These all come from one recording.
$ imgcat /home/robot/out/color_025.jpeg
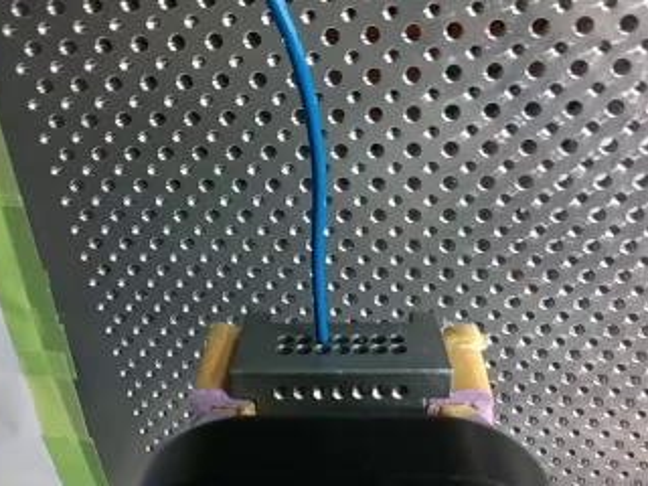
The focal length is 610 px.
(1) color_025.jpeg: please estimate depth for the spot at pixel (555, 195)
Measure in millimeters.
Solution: 334
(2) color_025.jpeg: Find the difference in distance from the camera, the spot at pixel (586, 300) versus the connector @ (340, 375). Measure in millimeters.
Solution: 261
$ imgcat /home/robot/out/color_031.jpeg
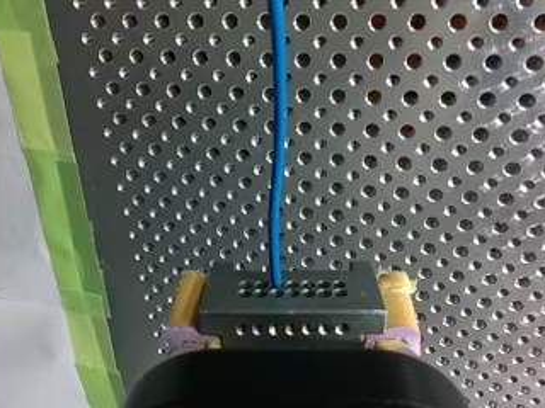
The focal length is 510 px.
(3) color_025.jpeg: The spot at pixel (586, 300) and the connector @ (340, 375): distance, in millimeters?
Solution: 305
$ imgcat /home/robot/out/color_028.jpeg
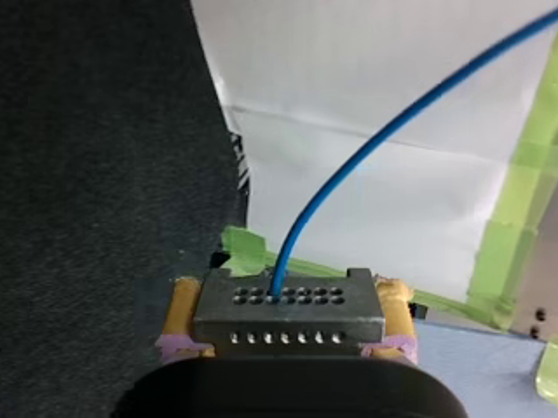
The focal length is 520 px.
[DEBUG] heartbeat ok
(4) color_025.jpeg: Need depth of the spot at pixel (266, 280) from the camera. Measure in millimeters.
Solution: 390
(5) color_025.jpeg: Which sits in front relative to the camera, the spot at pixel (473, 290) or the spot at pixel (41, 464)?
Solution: spot at pixel (473, 290)
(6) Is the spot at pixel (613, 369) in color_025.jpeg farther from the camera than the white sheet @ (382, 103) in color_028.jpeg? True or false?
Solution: False
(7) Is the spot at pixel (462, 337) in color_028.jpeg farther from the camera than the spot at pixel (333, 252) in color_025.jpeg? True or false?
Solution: True
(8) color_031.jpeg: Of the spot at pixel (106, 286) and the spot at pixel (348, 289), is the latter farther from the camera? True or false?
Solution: False
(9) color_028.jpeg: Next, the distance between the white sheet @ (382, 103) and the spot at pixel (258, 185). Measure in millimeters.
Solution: 199
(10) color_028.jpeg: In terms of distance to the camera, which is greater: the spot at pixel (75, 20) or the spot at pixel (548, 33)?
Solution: spot at pixel (75, 20)
